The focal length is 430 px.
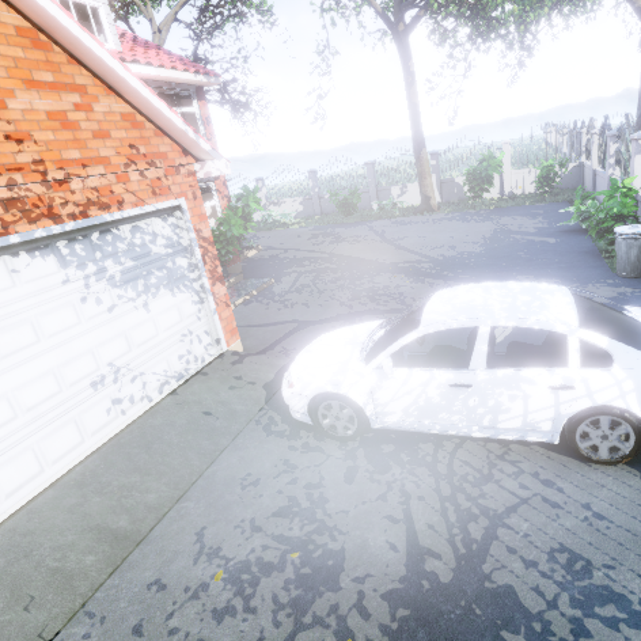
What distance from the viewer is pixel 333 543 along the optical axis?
3880 millimetres

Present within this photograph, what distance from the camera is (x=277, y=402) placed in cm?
633

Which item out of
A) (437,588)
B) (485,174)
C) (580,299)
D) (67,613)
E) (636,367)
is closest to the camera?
(437,588)

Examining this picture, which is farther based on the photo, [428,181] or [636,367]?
[428,181]

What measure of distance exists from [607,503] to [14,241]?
6.11m

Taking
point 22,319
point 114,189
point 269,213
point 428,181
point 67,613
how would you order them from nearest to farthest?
point 67,613, point 22,319, point 114,189, point 428,181, point 269,213

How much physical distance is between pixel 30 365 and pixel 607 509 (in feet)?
19.0

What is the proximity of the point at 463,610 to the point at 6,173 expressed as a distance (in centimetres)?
564

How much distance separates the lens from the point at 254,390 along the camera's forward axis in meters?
6.61

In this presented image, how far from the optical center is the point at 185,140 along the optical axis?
259 inches

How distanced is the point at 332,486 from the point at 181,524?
1.52 metres

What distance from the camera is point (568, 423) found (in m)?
3.97

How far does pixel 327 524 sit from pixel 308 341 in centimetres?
435

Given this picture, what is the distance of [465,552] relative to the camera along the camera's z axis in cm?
350

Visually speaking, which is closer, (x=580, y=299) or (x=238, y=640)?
(x=238, y=640)

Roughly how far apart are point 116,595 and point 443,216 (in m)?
17.1

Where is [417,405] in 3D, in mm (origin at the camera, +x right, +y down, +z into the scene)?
(1048, 896, 4553)

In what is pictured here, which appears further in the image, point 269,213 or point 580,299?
point 269,213

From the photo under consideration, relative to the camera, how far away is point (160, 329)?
651 cm

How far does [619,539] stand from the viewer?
10.7 feet

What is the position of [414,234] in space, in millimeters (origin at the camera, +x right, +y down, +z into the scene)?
(3513, -3173, 15554)

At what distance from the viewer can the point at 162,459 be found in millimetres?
5329

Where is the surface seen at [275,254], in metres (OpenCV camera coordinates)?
(-1.61, -2.48, 16.43)
